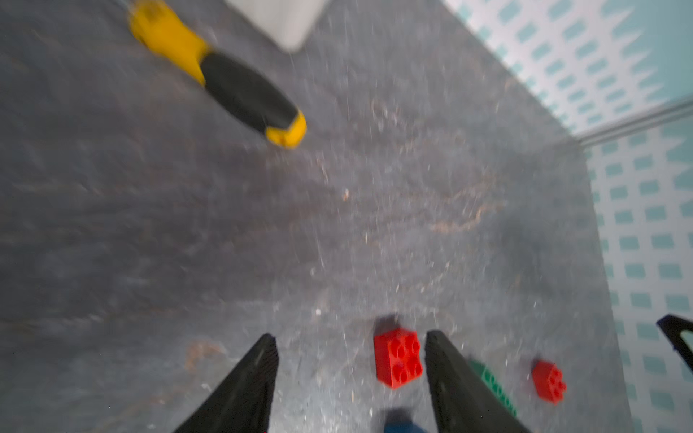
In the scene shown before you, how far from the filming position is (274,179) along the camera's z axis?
0.588ft

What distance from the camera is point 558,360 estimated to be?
362 millimetres

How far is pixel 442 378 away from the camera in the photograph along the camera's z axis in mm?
70

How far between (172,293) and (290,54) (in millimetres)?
188

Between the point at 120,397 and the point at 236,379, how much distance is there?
104 millimetres

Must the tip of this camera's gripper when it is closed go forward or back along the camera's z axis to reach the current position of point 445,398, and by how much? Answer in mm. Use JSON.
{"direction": "back", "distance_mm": 29}

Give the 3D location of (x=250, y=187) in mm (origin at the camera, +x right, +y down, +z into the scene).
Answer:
(-68, -15, 169)

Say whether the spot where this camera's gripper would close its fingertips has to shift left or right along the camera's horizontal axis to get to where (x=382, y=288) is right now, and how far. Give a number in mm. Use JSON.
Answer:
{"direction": "right", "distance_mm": 31}

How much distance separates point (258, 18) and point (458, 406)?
0.769 feet

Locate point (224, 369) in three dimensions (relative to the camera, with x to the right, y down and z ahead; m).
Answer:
(-0.073, 0.088, 0.143)

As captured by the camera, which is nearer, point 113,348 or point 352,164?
point 113,348

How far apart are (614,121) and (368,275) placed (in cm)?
81.9

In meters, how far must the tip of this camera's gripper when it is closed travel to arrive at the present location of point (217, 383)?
0.098

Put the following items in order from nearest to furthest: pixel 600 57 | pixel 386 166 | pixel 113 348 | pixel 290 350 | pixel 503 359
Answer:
pixel 113 348, pixel 290 350, pixel 386 166, pixel 503 359, pixel 600 57

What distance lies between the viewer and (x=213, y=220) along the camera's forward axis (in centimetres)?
15.3

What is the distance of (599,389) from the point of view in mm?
426

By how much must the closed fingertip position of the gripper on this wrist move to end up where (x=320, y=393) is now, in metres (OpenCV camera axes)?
(-0.019, 0.069, 0.074)

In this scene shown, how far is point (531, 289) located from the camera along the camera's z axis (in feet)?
1.165

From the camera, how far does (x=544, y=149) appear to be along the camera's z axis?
48.5 centimetres

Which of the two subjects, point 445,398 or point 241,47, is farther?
point 241,47

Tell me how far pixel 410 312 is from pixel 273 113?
195 mm

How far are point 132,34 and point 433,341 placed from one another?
0.224 metres

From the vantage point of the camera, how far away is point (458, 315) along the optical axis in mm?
261

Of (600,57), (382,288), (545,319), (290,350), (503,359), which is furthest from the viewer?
(600,57)

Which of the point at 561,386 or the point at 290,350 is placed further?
the point at 561,386

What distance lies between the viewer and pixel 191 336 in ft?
0.451

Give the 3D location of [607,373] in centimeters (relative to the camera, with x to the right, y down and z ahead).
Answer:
(49.0, 28.8, 45.6)
